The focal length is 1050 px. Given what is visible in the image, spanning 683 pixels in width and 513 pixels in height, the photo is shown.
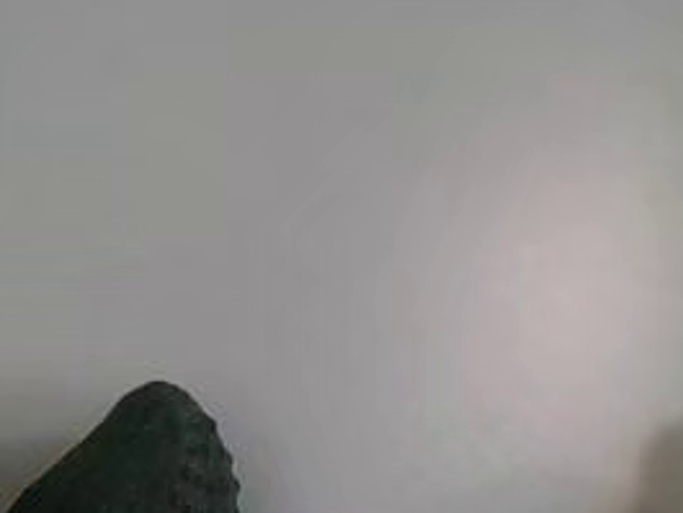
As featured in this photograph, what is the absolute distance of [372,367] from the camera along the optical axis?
11.4 cm

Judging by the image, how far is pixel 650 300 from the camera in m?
0.12

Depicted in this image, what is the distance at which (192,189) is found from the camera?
12.7cm

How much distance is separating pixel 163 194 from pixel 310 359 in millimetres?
28

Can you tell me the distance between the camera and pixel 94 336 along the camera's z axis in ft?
0.37

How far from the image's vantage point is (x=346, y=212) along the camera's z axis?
12.6cm

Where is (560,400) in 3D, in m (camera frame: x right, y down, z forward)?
(0.024, 0.016, 0.114)

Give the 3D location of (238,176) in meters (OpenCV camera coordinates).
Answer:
(-0.012, -0.009, 0.128)

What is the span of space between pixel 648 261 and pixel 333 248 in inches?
1.53

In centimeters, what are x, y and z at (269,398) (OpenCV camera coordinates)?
(-0.7, 1.5, 11.0)

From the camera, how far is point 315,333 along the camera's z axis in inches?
4.55

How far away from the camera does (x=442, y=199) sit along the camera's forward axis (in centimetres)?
12.9

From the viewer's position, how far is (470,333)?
11.8cm

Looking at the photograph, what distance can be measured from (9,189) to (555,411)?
0.07 metres

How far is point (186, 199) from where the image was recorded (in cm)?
12.6
